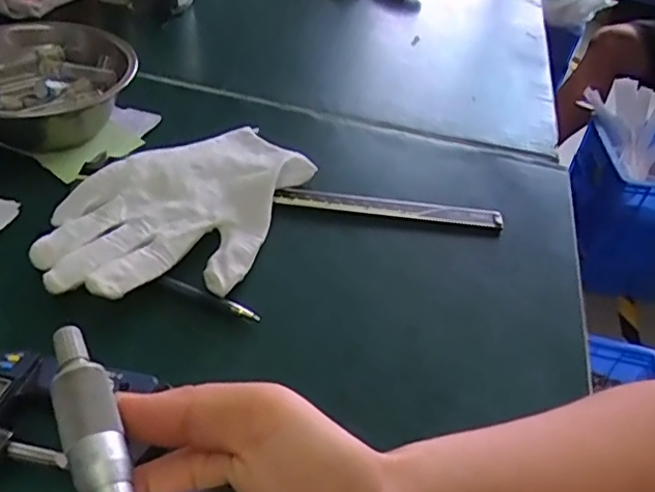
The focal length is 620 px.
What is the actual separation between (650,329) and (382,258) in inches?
48.35

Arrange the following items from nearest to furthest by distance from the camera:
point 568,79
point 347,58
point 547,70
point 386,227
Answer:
1. point 386,227
2. point 547,70
3. point 347,58
4. point 568,79

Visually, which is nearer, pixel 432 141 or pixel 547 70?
pixel 432 141

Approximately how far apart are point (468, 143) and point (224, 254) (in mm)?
234

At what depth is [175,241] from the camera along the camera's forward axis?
0.35 metres

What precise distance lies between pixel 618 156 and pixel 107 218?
119.9 centimetres

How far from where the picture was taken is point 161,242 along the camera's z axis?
0.35 m

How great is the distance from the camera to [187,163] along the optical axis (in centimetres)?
39.7

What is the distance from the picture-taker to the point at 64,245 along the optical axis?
0.34m

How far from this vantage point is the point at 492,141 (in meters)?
0.49

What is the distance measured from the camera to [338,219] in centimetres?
40.6

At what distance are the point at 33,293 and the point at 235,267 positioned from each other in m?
0.11

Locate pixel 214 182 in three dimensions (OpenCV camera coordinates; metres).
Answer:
(-0.072, -0.040, 0.393)

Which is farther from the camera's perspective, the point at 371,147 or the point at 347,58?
the point at 347,58

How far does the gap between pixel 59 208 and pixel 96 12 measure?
306 millimetres

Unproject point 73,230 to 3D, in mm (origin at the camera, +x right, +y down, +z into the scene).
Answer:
(-145, -9, 353)

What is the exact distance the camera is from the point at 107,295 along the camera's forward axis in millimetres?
317

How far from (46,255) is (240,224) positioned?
4.33 inches

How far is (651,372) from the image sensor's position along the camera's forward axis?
1.04m

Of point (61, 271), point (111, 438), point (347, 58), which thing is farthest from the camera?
point (347, 58)

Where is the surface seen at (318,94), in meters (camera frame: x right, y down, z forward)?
(-0.011, -0.187, 0.766)

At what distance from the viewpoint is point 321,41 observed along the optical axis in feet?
2.37

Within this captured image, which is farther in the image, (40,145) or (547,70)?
(547,70)
